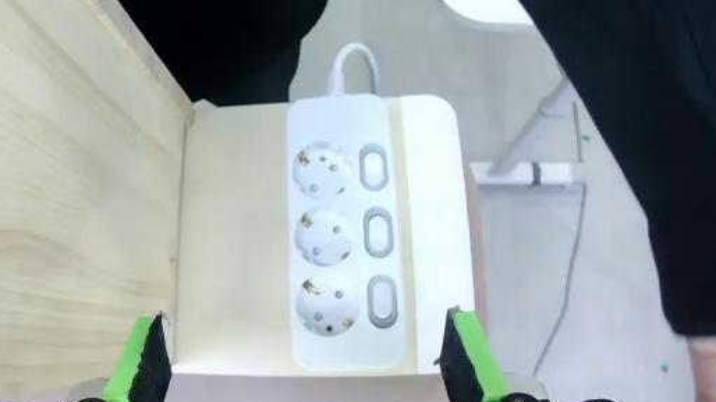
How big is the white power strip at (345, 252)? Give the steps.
Physical span ≈ 17.6 cm
Opposite edges: (333, 96), (355, 370)
Apparent span = √((355 - 333)² + (370 - 96)²) = 275 px
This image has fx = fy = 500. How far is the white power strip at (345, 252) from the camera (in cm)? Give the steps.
Depth = focal length × physical span / apparent span = 500 × 17.6 / 275 = 32.0 cm
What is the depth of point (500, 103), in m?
1.347
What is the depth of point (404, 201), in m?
0.337
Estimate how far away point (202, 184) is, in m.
0.368
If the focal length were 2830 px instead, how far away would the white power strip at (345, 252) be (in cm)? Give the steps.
Depth = focal length × physical span / apparent span = 2830 × 17.6 / 275 = 181.1 cm
